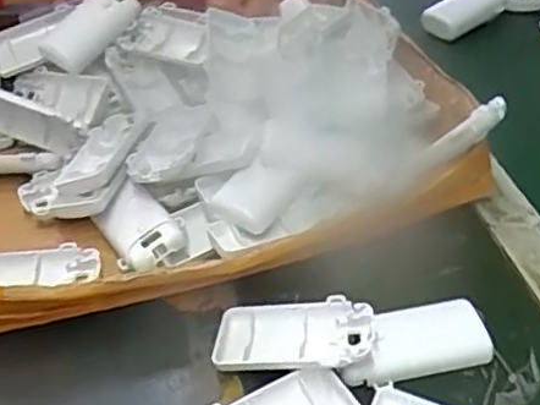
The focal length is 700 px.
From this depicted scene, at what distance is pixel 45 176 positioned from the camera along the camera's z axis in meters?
0.539

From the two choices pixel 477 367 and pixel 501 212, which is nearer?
pixel 477 367

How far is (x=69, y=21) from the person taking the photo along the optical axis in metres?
0.610

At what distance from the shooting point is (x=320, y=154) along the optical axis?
506mm

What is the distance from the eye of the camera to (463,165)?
0.475m

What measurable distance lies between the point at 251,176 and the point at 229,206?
27 millimetres

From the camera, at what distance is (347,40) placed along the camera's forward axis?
61.3cm

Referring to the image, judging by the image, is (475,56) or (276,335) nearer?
(276,335)

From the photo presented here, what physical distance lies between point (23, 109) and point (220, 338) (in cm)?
26.4

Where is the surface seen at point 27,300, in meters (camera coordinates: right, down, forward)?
(-0.145, 0.058, 0.427)

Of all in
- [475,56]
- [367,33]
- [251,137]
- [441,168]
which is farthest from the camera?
[475,56]

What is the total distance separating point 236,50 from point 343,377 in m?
0.296

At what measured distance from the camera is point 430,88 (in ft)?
1.875

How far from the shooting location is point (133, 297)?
46.3 cm

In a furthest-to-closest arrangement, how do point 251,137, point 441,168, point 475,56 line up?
point 475,56, point 251,137, point 441,168

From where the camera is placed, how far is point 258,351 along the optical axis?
42.7cm

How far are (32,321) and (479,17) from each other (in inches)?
20.93

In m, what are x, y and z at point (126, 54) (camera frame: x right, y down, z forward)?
(-0.125, -0.129, 0.604)

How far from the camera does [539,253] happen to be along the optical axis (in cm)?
48.3

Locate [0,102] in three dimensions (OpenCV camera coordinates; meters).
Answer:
(-0.218, -0.082, 0.568)

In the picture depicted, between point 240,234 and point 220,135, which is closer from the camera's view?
point 240,234

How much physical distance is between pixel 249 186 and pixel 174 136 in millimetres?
89

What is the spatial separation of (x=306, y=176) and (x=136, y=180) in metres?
0.122
